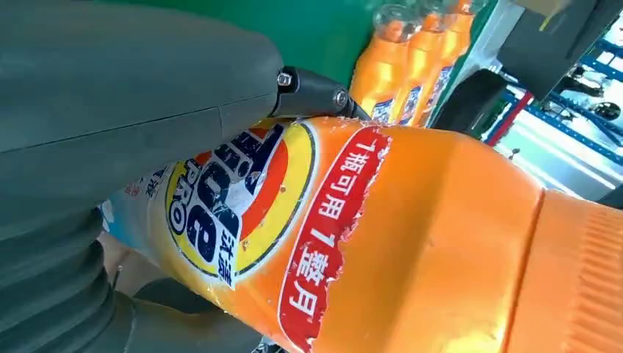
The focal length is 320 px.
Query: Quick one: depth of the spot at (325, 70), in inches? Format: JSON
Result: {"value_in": 16.2}
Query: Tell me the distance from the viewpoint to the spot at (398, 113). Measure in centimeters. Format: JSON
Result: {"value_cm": 55.3}
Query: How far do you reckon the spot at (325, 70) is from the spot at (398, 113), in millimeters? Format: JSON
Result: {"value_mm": 196}
